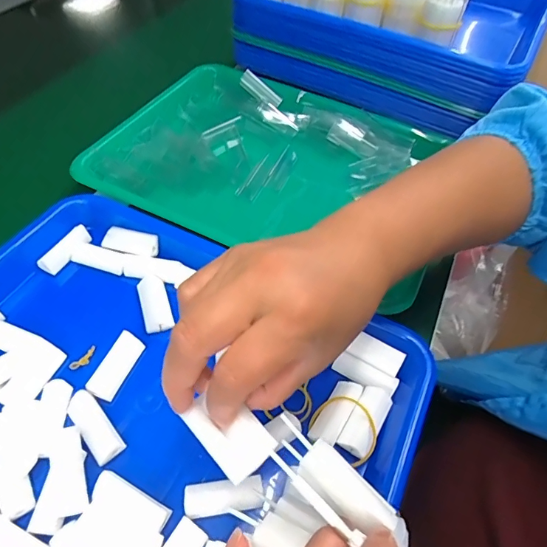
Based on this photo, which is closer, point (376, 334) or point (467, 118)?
point (376, 334)

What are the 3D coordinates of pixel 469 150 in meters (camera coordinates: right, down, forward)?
(0.133, -0.083, 0.287)

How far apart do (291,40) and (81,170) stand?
272 millimetres

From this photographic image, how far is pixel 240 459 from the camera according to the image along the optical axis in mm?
197

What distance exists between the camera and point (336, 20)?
430 millimetres

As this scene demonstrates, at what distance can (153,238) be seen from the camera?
35.0 cm

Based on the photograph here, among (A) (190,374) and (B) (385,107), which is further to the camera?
(B) (385,107)

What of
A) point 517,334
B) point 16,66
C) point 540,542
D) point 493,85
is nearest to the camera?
point 540,542

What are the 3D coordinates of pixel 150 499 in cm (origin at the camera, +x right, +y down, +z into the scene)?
(-7.2, 13.2, 24.6)

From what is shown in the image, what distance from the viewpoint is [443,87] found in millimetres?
424

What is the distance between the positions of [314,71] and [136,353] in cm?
36.5

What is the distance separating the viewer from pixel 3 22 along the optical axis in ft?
4.92

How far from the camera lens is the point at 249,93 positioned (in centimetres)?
49.6

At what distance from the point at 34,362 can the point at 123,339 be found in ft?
0.20

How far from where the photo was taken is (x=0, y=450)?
253mm

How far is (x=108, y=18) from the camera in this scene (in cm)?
173.4

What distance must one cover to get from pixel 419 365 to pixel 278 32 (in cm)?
39.3

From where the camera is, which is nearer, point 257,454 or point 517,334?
point 257,454

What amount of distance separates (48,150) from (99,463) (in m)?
1.27

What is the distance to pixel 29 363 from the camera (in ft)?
0.95

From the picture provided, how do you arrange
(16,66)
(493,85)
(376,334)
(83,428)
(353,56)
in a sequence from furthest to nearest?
1. (16,66)
2. (353,56)
3. (493,85)
4. (376,334)
5. (83,428)

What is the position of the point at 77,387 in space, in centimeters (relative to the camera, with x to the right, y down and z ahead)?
(-13.3, 7.8, 28.5)
